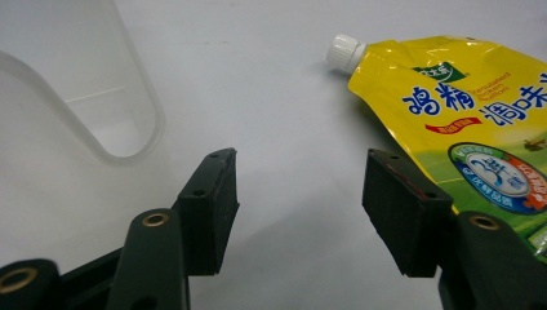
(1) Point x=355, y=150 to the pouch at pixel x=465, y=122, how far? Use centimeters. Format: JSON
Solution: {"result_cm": 6.3}
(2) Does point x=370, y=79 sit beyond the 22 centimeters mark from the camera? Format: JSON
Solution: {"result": false}
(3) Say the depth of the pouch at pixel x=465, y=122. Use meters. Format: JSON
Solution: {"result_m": 0.153}
